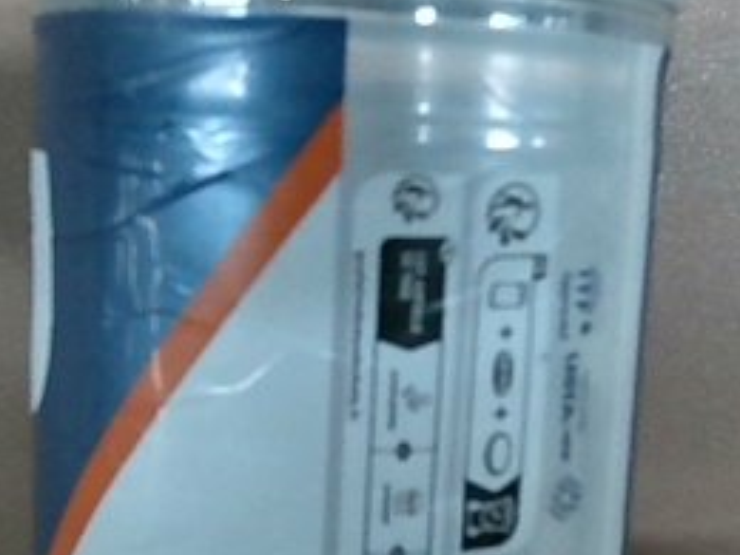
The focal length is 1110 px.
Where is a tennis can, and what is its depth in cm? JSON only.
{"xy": [348, 436], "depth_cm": 10.3}
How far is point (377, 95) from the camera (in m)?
0.10
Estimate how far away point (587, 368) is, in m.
0.11
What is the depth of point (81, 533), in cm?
10.9
